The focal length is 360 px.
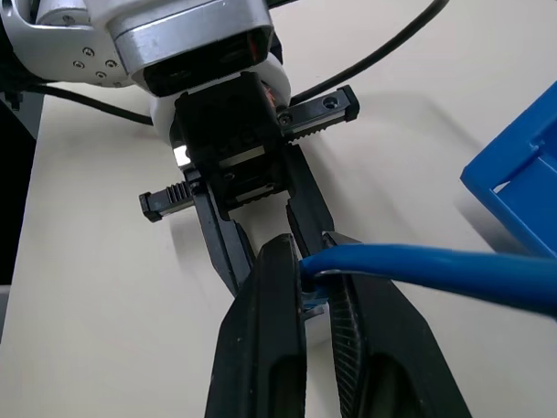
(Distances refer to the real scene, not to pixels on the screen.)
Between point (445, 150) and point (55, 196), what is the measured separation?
0.790ft

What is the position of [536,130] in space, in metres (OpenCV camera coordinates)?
(0.093, -0.028, 0.131)

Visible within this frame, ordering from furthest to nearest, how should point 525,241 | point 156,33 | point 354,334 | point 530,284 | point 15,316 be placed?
1. point 15,316
2. point 525,241
3. point 156,33
4. point 354,334
5. point 530,284

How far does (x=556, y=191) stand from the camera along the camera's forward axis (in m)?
0.128

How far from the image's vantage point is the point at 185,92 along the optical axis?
0.130 m

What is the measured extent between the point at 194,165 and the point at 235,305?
76mm

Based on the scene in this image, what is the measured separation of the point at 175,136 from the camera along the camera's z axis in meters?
0.144

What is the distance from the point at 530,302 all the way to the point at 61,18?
209 millimetres

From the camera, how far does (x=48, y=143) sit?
0.255 metres

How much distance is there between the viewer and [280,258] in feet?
0.260

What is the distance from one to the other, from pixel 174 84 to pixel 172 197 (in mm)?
68

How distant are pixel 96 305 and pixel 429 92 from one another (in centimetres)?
23.3

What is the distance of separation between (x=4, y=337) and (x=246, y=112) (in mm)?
169

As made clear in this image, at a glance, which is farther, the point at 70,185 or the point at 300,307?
the point at 70,185

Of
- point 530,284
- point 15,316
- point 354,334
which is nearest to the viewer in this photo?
point 530,284

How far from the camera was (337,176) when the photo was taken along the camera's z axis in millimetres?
206

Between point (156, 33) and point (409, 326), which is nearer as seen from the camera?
point (409, 326)

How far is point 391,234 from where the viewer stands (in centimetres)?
18.2

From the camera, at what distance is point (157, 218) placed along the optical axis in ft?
0.556

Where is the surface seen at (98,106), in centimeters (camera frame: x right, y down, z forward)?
(-12.4, -7.0, 24.5)

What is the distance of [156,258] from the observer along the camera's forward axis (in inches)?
7.55

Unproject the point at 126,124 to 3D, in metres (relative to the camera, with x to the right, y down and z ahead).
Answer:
(-0.107, -0.059, 0.252)

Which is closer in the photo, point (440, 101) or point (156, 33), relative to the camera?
point (156, 33)
